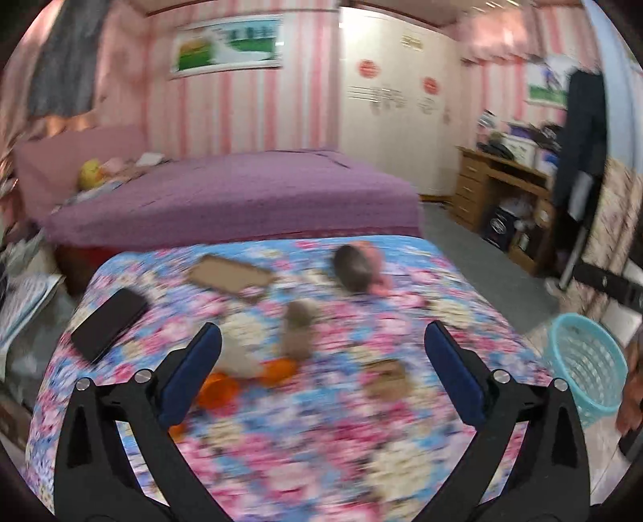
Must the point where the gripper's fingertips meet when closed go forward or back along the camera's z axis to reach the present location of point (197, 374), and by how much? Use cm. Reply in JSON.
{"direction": "back", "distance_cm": 4.9}

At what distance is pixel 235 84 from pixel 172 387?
9.834ft

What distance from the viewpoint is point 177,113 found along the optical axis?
213.5 cm

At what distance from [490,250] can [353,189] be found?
1.37m

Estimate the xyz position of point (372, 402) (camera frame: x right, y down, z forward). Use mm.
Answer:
(52, 148, 215)

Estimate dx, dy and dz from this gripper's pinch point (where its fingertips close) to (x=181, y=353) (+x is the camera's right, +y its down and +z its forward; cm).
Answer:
(-5.3, 0.3, -5.2)

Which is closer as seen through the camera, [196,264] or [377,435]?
[377,435]

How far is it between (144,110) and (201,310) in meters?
3.09

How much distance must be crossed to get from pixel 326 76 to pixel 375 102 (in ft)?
2.62

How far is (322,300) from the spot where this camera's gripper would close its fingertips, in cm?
22.6

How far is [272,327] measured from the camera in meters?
0.31

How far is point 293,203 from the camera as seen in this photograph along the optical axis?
38.59 inches

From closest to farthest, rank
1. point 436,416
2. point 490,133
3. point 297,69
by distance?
point 436,416, point 490,133, point 297,69

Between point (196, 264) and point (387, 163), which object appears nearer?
point (196, 264)

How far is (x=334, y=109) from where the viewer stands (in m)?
2.23

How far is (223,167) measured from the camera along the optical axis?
1.47 m

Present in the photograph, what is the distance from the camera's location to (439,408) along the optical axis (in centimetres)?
20.1

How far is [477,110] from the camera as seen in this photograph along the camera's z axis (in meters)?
2.06

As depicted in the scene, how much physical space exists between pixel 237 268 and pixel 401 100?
251.2cm

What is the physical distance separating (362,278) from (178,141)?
9.567 feet

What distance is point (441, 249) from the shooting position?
63.89 inches

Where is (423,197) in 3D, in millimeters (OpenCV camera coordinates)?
(1166, -669, 2624)

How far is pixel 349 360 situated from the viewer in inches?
10.45

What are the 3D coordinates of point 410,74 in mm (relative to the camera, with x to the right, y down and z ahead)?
(929, -1879, 1950)

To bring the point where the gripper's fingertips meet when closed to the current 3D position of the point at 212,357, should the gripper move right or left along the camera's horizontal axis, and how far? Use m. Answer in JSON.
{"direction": "left", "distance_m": 0.049}

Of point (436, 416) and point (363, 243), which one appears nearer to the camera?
point (436, 416)

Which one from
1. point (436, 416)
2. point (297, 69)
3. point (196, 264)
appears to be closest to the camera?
point (436, 416)
